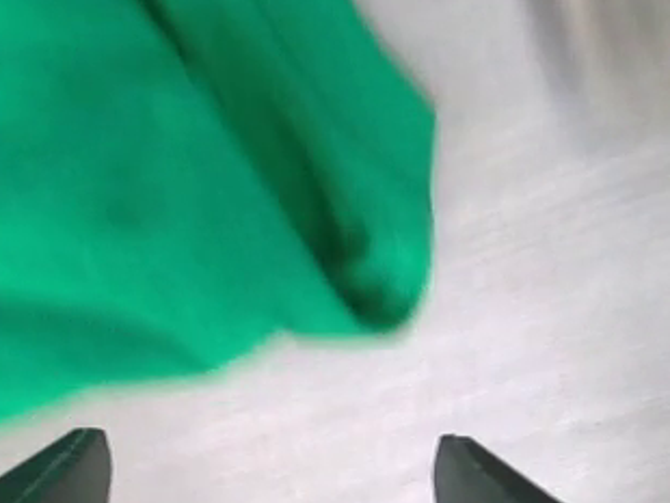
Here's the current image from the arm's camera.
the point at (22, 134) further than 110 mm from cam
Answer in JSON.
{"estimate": true}
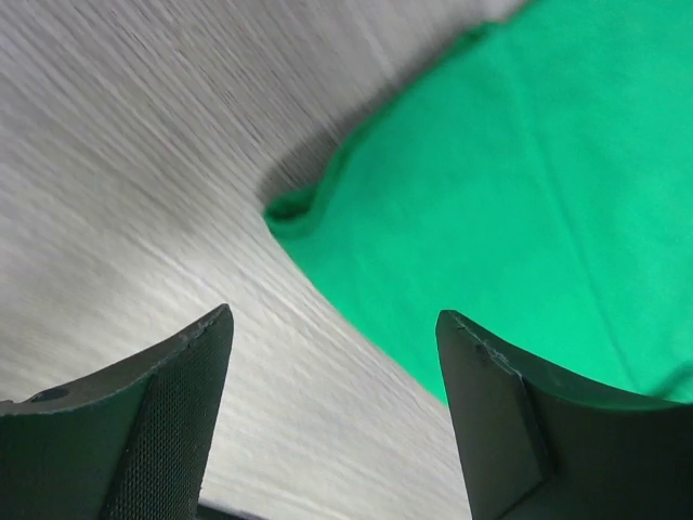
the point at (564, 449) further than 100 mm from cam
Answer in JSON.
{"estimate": false}
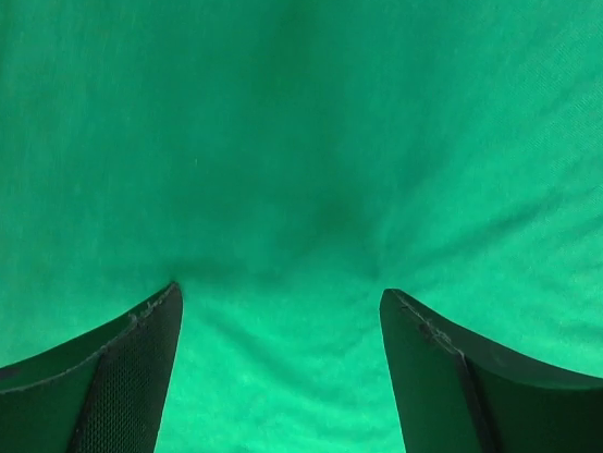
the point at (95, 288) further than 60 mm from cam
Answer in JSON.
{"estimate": true}
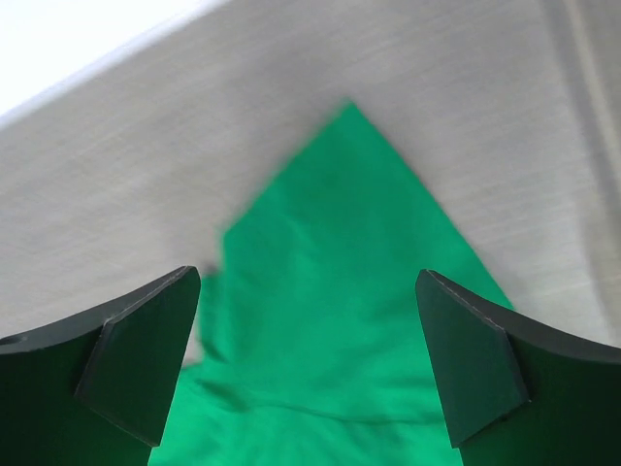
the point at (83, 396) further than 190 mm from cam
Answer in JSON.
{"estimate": false}
